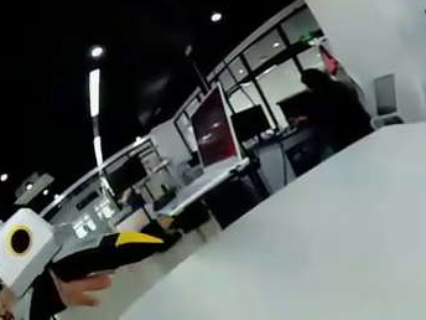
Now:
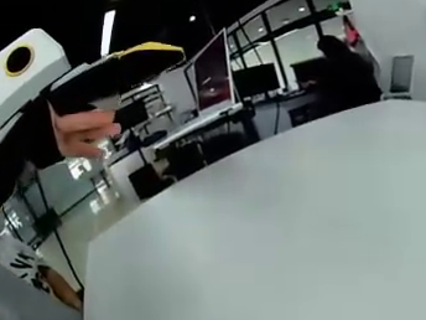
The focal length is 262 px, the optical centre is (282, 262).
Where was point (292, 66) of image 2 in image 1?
[279, 104]
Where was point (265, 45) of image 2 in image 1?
[248, 86]
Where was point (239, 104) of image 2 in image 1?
[246, 160]
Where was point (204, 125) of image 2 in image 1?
[214, 186]
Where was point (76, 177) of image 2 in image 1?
[83, 239]
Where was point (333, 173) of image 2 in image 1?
[358, 227]
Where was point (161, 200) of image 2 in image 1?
[184, 270]
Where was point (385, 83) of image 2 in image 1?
[371, 107]
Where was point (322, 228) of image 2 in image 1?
[365, 292]
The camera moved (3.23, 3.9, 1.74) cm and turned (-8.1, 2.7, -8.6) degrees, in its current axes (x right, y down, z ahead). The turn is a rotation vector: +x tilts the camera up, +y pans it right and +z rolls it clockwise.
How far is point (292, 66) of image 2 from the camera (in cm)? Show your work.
Same point in image 1: (279, 104)
Lens distortion: too large to triangulate
Estimated depth ~ 289.7 cm
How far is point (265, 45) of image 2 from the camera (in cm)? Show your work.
Same point in image 1: (248, 86)
Lens distortion: too large to triangulate
Estimated depth ~ 310.2 cm
